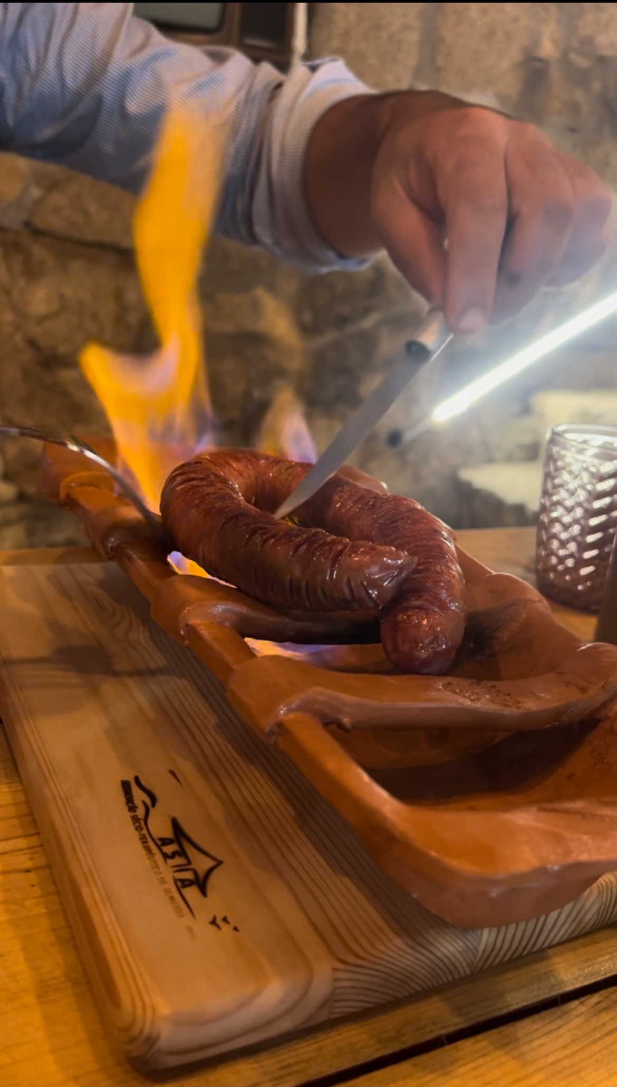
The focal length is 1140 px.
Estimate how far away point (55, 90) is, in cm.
78.5
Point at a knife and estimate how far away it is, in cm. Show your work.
Location: (372, 408)
Edge pixels: (283, 516), (444, 319)
Size in pixels = sqrt((444 - 283)^2 + (516 - 319)^2) = 254 px
True size: about 11.8 cm
Depth = focal length * true size / size in pixels = 1140 * 11.8 / 254 = 53.0 cm
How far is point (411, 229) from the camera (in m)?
0.601
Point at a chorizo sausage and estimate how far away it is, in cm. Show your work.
Location: (322, 550)
Edge pixels: (167, 481), (464, 613)
Size in pixels = sqrt((464 - 167)^2 + (613 - 481)^2) = 325 px
True size: about 13.6 cm
Depth = focal length * true size / size in pixels = 1140 * 13.6 / 325 = 47.7 cm
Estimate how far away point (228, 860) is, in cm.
42.2
